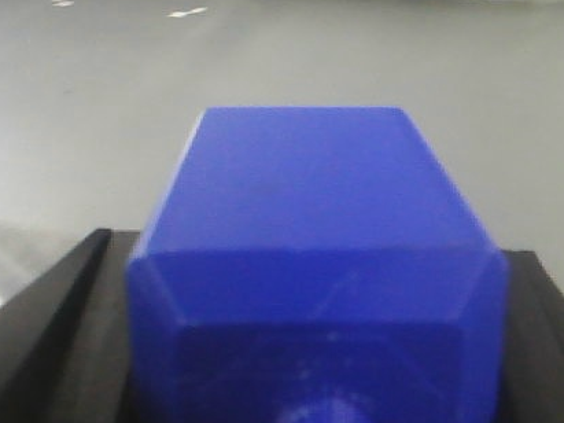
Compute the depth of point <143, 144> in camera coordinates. 2.04 metres
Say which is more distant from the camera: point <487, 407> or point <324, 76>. point <324, 76>
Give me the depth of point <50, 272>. 0.11 metres
